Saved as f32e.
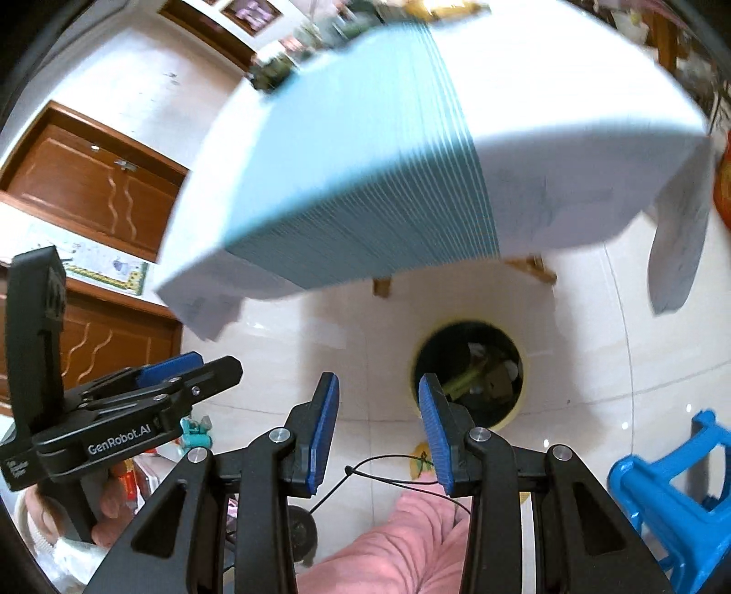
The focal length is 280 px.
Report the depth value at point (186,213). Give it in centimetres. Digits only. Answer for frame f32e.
33.8
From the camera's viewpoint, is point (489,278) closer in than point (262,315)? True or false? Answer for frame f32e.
true
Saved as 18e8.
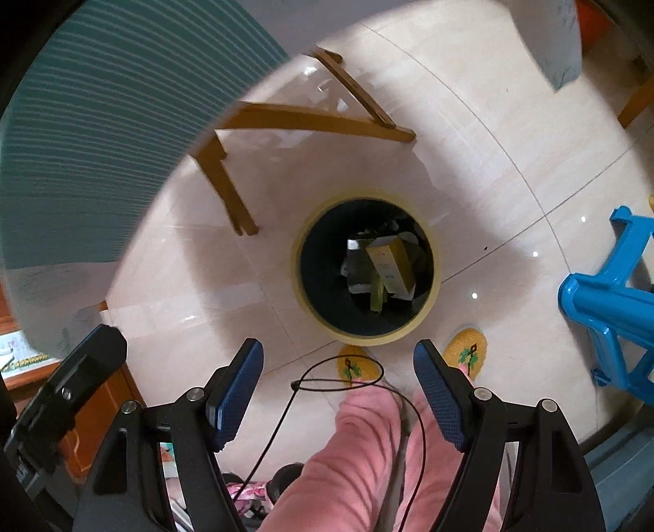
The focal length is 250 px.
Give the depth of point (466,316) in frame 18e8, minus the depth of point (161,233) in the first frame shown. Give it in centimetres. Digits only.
-128.7
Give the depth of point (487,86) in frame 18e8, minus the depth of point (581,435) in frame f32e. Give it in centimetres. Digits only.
-9.9
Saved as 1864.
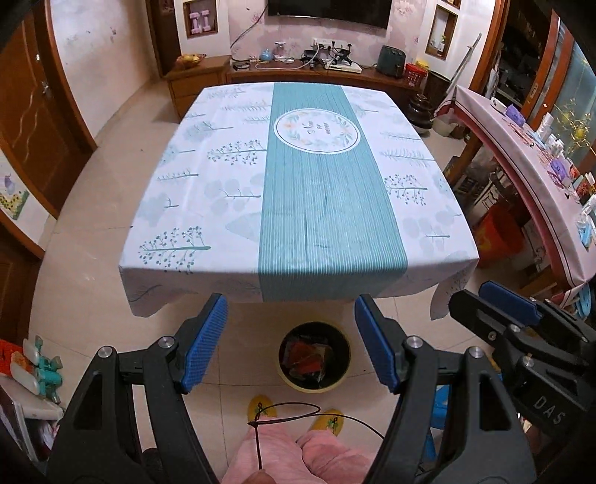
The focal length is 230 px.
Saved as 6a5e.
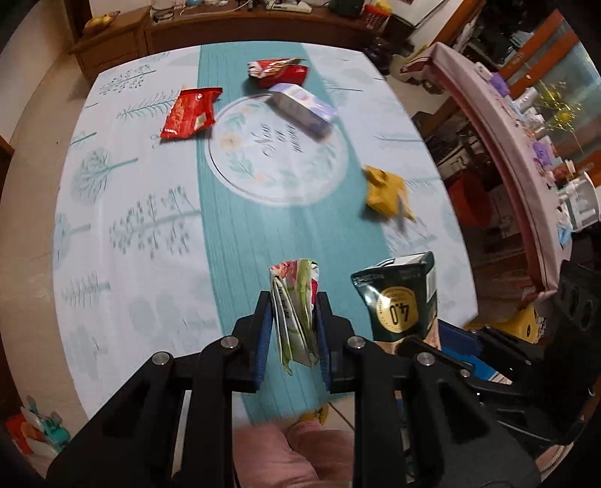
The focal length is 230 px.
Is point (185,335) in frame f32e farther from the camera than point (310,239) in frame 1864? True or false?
true
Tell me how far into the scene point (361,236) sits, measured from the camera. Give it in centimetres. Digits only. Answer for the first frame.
23.9
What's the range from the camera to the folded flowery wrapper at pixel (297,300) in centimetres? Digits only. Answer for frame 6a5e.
11.1
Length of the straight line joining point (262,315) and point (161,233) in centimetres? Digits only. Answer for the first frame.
162.1
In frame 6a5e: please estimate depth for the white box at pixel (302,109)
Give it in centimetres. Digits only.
30.2
